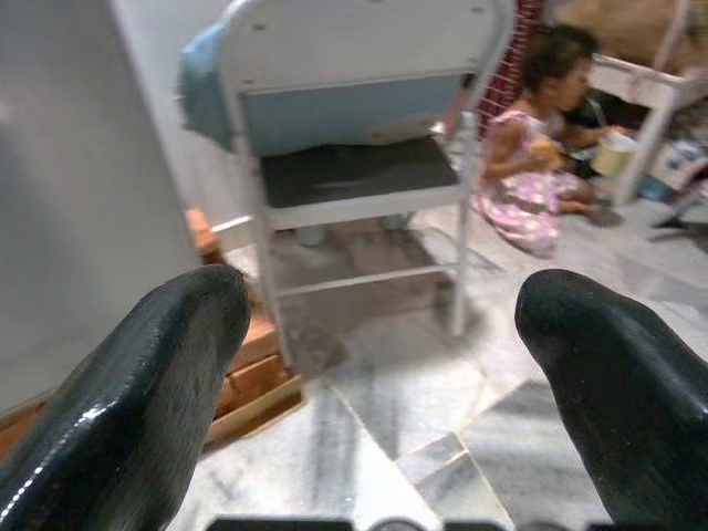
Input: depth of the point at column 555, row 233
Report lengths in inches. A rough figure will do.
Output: 49 in
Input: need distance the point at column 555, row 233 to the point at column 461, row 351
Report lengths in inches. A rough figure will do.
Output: 19 in
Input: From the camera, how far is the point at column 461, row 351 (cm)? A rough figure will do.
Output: 101 cm
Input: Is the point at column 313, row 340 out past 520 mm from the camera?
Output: Yep
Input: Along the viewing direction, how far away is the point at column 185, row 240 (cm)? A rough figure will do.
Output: 72 cm
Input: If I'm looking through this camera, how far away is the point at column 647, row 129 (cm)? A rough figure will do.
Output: 127 cm
